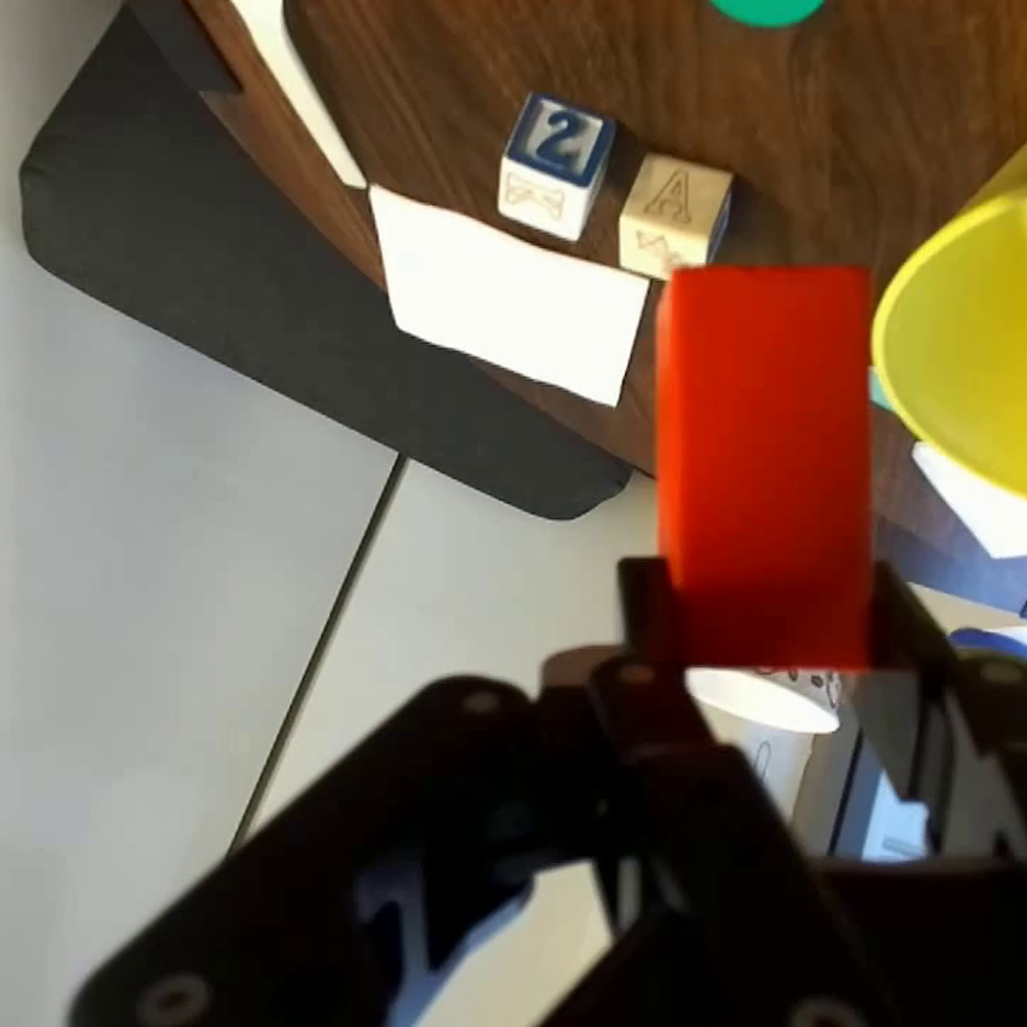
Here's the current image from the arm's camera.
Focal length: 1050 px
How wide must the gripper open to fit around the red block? Somewhere near 0.031 meters.
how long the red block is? I'd say 0.059 meters.
